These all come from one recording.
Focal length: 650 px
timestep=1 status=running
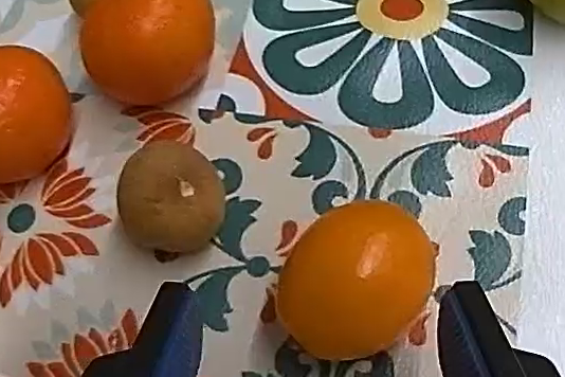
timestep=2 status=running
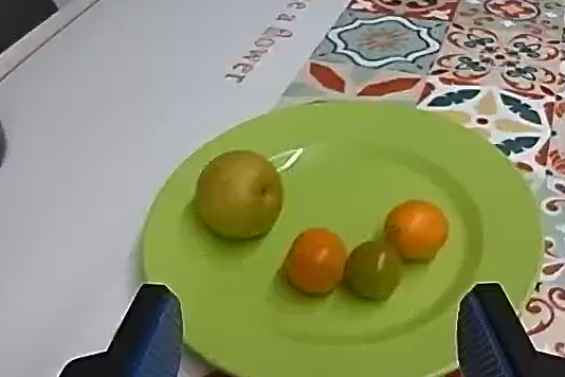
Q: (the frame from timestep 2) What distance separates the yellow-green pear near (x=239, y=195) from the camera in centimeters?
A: 34.3 cm.
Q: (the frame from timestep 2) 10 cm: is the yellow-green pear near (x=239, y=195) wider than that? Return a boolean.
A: false
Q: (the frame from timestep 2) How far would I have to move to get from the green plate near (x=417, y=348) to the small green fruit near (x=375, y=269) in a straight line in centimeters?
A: They're about 4.7 cm apart.
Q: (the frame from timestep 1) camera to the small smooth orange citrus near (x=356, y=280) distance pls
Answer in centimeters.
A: Depth: 13.2 cm.
